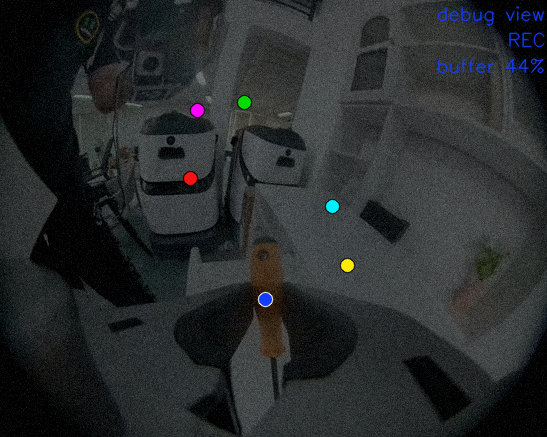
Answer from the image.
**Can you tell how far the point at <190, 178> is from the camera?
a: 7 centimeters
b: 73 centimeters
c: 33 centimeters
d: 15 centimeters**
b

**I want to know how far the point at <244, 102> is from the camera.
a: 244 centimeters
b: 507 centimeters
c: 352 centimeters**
c

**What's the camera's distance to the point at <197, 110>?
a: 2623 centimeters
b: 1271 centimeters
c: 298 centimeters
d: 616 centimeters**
c

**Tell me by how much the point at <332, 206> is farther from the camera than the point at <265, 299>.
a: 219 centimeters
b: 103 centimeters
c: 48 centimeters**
c

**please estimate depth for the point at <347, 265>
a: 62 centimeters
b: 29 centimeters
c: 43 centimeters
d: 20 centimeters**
b

